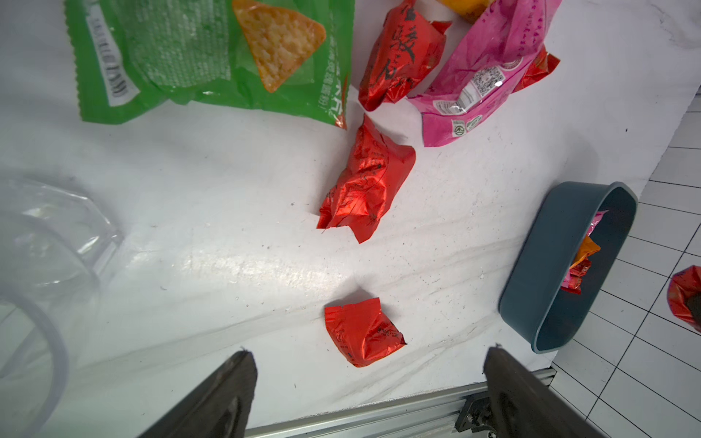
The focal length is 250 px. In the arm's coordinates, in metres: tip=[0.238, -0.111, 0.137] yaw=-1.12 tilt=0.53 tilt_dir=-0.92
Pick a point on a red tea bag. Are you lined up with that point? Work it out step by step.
Red tea bag: at (366, 336)
Going straight down, the gripper lands at: (281, 237)
Error right in the picture ≈ 0.057 m
Error up in the picture ≈ -0.094 m
Picture right, in the arm's axes = (cos(yaw), sin(yaw)) = (cos(-1.12), sin(-1.12)) = (0.436, -0.900)
Picture up, in the arm's axes = (-sin(yaw), cos(yaw)) = (0.900, 0.436)
Move = error right * picture right + error up * picture up = 0.057 * (0.436, -0.900) + (-0.094) * (0.900, 0.436) = (-0.060, -0.092) m
Target = tip + move = (0.238, -0.111) + (-0.060, -0.092) = (0.178, -0.203) m
Length of the move = sqrt((-0.060)^2 + (-0.092)^2) = 0.110 m
Lined up (within 0.02 m)? 0.110 >= 0.02, so no
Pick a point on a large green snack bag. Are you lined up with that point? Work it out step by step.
Large green snack bag: at (181, 50)
Going straight down, the gripper lands at: (281, 237)
Error right in the picture ≈ -0.040 m
Error up in the picture ≈ 0.107 m
Picture right, in the arm's axes = (cos(yaw), sin(yaw)) = (cos(-1.12), sin(-1.12)) = (0.436, -0.900)
Picture up, in the arm's axes = (-sin(yaw), cos(yaw)) = (0.900, 0.436)
Move = error right * picture right + error up * picture up = -0.040 * (0.436, -0.900) + 0.107 * (0.900, 0.436) = (0.079, 0.083) m
Target = tip + move = (0.238, -0.111) + (0.079, 0.083) = (0.317, -0.028) m
Length of the move = sqrt(0.079^2 + 0.083^2) = 0.115 m
Lined up (within 0.02 m)? 0.115 >= 0.02, so no
